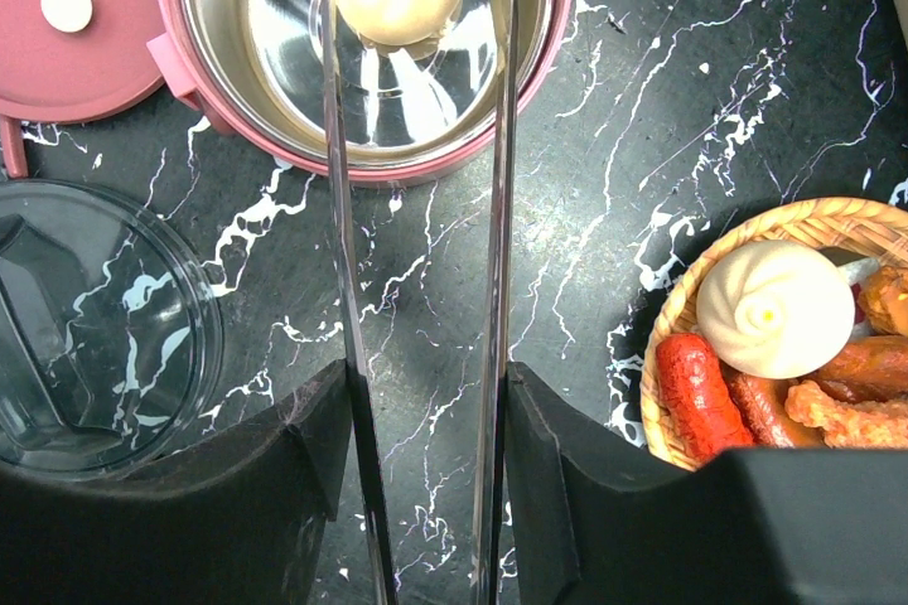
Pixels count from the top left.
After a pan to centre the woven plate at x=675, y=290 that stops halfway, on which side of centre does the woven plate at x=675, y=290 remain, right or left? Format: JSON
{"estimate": "right"}
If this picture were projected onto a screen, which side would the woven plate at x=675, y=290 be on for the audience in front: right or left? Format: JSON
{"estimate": "right"}
